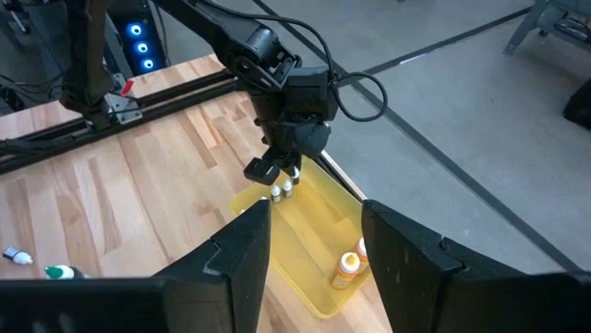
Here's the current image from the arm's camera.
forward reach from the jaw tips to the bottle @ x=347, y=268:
0.263 m
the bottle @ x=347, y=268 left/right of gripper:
right
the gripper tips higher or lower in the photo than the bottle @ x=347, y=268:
higher
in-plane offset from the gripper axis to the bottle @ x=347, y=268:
right: 0.069 m, then down: 0.243 m
